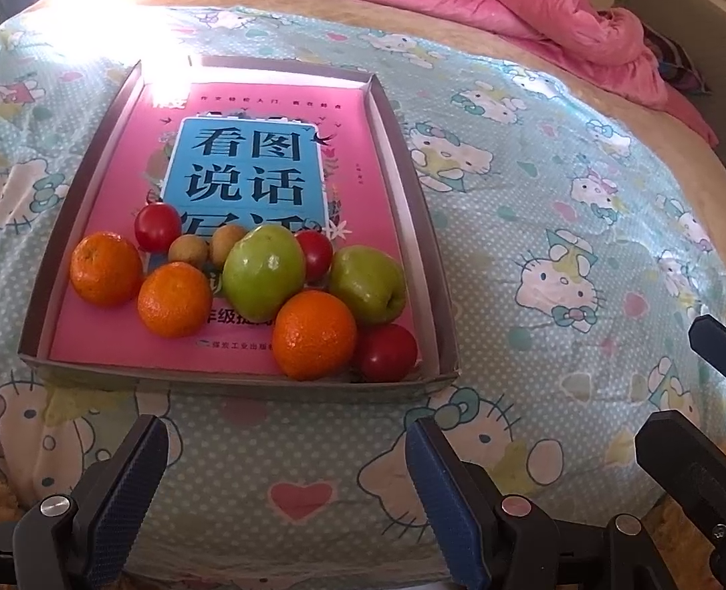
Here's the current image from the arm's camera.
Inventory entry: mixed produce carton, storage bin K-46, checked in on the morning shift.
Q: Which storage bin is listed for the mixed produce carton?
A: The carton is listed in storage bin K-46.
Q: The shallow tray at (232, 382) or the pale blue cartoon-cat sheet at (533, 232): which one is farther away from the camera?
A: The pale blue cartoon-cat sheet.
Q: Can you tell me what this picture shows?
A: A shallow box holding a pink book with assorted round fruits on top sits on a pale blue cartoon-print sheet, with black gripper fingers in the foreground.
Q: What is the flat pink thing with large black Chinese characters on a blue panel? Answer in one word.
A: Book
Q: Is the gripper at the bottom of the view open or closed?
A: The gripper is open.
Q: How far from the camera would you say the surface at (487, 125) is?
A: 440 mm.
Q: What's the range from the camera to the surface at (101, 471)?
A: 73 mm.
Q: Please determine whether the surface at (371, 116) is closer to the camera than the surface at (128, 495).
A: No.
